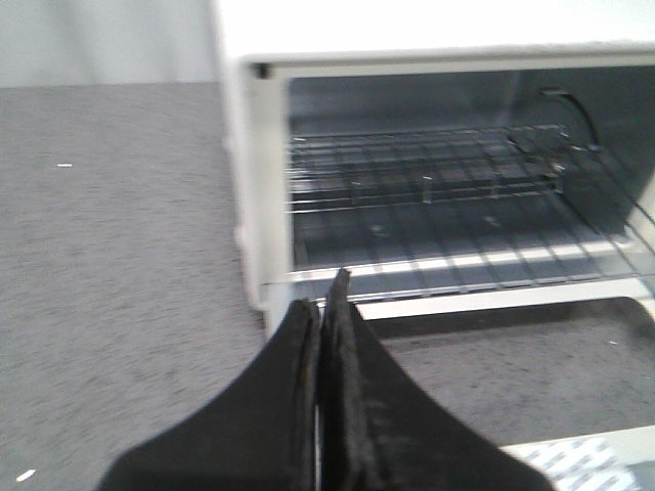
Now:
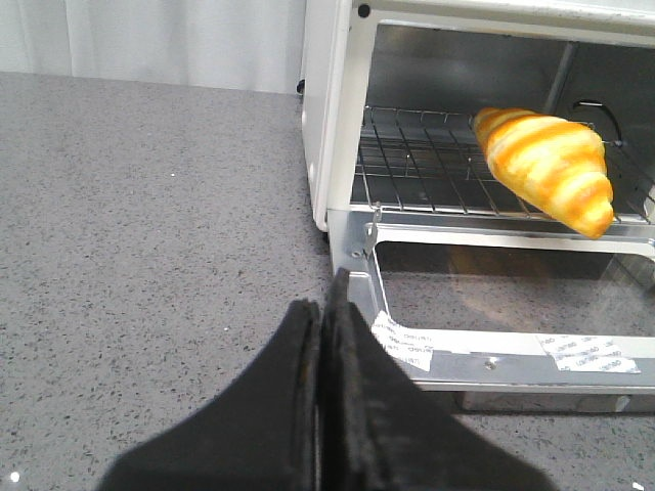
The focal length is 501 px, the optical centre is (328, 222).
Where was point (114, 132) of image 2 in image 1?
[5, 170]
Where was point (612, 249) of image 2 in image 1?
[593, 293]
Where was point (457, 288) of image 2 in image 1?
[425, 358]
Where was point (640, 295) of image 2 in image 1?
[628, 335]
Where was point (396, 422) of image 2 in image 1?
on the gripper
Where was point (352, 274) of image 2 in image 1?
hidden
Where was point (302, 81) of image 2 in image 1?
hidden
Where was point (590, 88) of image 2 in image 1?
[560, 75]
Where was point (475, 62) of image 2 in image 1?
hidden
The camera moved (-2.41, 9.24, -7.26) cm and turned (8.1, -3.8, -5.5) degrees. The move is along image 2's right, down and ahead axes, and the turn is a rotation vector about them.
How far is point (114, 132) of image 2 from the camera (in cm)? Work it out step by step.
Match in image 1: (5, 170)
Lens distortion: small
Corrected for the turn = (5, 170) rotated by (-8.1, 3.8, 5.5) degrees = (55, 214)
Shift in y = 214 − 132 = 82 px
Pixels from centre = 214 − 222 = -8 px
Depth = (focal length × move down − pixels from centre × move ahead) ÷ shift = (501 × 9.24 − (-8) × (-7.26)) ÷ 82 = (4629.24 − 58.08) ÷ 82 = 4571.16 ÷ 82 = 55.7 cm
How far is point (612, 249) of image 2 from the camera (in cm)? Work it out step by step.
Match in image 1: (593, 293)
Lens distortion: small
Corrected for the turn = (593, 293) rotated by (-8.1, 3.8, 5.5) degrees = (635, 401)
Shift in y = 401 − 249 = 152 px
Pixels from centre = 401 − 222 = 179 px
Depth = (focal length × move down − pixels from centre × move ahead) ÷ shift = (501 × 9.24 − 179 × (-7.26)) ÷ 152 = (4629.24 − (-1299.54)) ÷ 152 = 5928.78 ÷ 152 = 39.0 cm
